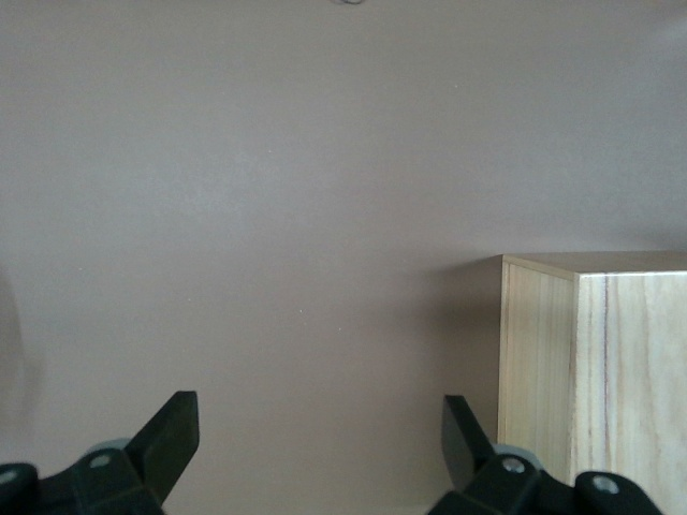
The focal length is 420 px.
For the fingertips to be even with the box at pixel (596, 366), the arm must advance 26 centimetres.
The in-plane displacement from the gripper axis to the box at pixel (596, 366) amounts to 27 centimetres right and 7 centimetres down.
